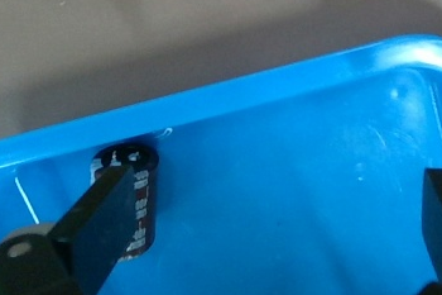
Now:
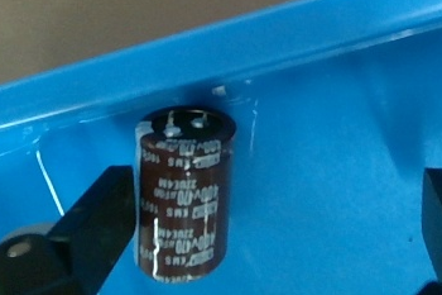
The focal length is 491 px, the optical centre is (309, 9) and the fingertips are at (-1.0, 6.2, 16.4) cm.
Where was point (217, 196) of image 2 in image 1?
[146, 205]
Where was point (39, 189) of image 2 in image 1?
[18, 202]
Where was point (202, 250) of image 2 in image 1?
[137, 239]
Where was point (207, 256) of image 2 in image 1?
[141, 243]
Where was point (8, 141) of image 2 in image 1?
out of view
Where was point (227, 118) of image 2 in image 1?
[153, 151]
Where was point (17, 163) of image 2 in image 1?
[2, 187]
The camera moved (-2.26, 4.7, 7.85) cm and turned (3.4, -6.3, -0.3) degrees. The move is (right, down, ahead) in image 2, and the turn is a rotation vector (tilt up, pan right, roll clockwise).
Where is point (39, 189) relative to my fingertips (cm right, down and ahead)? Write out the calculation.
Match in image 1: (18, 202)
Lens distortion: small
Without the rotation = (18, 202) rotated by (-3.4, 6.3, 0.3) degrees = (80, 223)
Shift in x = 80 - 39 = 41 px
Pixels from centre = 80 - 309 = -229 px
Depth = (focal length * move right - pixels from centre * move ahead) / shift = (491 * (-2.26) - (-229) * 7.85) / 41 = (-1109.66 - (-1797.65)) / 41 = 687.99 / 41 = 16.8 cm
Right of the camera = (x - centre x) * depth / focal length = (39 - 309) * 16.8 / 491 = -9.2 cm
Down from the camera = (y - centre y) * depth / focal length = (189 - 9) * 16.8 / 491 = 6.2 cm
From the fingertips = (right, down, depth) - fingertips = (-9.2, 6.2, 16.8) - (-1.0, 6.2, 16.4) = (-8.2, 0.0, 0.4) cm
Is that point where the fingertips would close? no
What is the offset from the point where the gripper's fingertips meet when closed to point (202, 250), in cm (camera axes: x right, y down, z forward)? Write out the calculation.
Match in image 1: (137, 239)
Lens distortion: small, but there's too little parallax to triangulate reliably
Depth: about 14.5 cm
Right of the camera = (x - centre x) * depth / focal length = (202 - 309) * 14.5 / 491 = -3.2 cm
Down from the camera = (y - centre y) * depth / focal length = (250 - 9) * 14.5 / 491 = 7.1 cm
From the fingertips = (right, down, depth) - fingertips = (-3.2, 7.1, 14.5) - (-1.0, 6.2, 16.4) = (-2.2, 0.9, -1.9) cm
Is that point where the fingertips would close? maybe
